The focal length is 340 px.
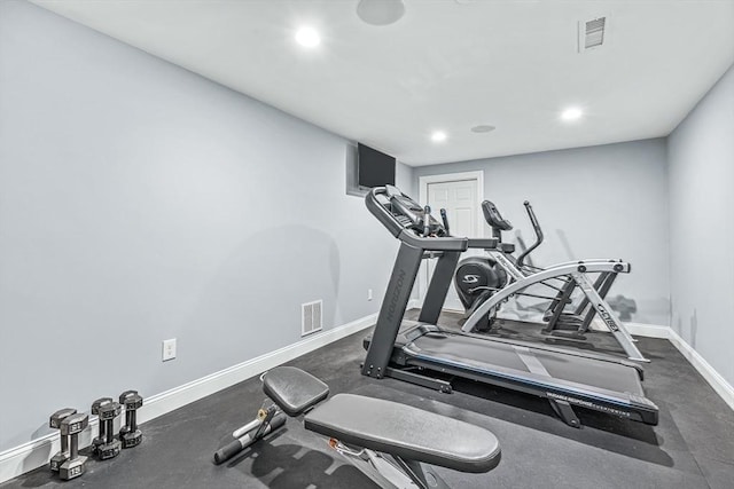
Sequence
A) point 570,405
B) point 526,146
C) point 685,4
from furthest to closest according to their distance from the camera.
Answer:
point 526,146
point 570,405
point 685,4

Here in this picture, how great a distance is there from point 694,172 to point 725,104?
78 centimetres

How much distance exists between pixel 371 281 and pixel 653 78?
321 centimetres

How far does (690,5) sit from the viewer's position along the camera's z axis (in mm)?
1653

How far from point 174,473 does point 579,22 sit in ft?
9.87

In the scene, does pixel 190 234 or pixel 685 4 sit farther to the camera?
pixel 190 234

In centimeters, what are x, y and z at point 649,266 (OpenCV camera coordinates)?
(322, 25, 388)

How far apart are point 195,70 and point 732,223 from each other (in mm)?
3706

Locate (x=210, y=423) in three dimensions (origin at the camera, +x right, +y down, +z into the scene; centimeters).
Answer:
(-93, 107, 203)

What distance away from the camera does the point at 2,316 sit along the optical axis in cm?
155

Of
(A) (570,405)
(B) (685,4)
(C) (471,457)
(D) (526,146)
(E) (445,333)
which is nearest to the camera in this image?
(C) (471,457)

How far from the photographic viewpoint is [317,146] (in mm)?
3451

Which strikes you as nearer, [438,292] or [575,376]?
[575,376]

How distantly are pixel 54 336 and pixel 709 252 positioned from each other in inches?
169

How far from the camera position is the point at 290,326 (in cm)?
311

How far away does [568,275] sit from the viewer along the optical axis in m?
3.04

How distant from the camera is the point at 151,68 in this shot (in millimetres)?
2113

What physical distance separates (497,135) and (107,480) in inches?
160

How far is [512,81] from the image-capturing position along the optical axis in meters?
2.45

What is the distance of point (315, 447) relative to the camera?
5.87 feet

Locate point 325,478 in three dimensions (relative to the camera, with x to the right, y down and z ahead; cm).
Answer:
(-19, 107, 156)

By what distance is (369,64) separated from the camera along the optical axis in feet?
7.28
